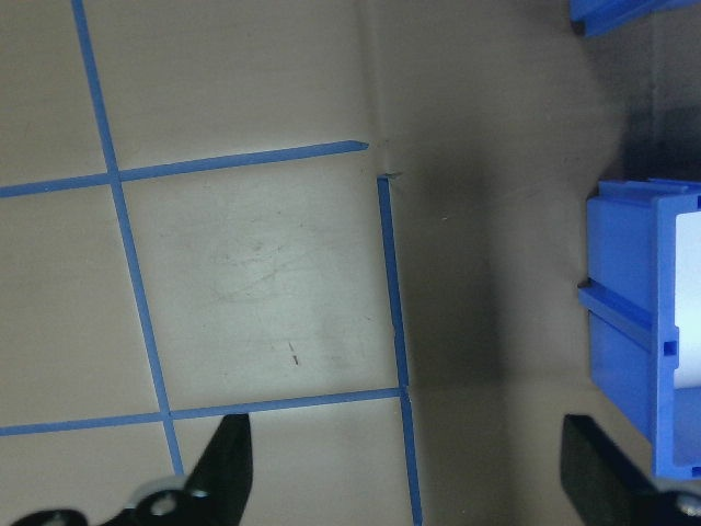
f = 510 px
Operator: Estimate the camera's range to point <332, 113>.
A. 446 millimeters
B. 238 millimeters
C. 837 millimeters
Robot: A
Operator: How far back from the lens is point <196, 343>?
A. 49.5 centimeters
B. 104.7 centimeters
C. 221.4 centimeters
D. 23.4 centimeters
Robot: A
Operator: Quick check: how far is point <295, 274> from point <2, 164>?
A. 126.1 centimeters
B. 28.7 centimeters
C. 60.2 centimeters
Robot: B
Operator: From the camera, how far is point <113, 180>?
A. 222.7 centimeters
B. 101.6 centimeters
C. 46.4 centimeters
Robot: C
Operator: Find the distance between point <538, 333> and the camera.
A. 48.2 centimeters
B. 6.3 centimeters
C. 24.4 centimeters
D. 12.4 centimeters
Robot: A
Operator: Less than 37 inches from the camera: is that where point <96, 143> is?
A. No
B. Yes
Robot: B
